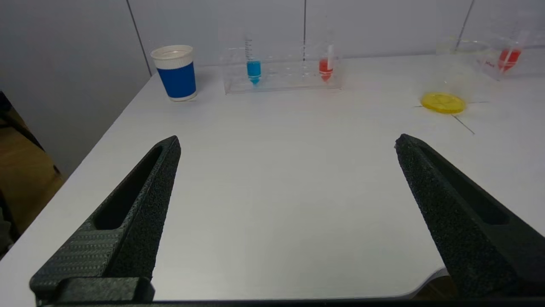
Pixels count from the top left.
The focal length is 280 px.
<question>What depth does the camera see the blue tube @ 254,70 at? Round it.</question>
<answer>roughly 56 cm</answer>
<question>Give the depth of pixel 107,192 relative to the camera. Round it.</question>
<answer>roughly 36 cm</answer>
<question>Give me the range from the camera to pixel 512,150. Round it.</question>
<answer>roughly 38 cm</answer>
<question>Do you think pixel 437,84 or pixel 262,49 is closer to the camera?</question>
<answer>pixel 437,84</answer>
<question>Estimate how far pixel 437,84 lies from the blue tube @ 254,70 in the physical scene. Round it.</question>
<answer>roughly 36 cm</answer>
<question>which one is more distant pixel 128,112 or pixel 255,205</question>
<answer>pixel 128,112</answer>
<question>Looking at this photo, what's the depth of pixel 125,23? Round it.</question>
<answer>roughly 65 cm</answer>
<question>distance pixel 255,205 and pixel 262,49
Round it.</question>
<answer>roughly 49 cm</answer>
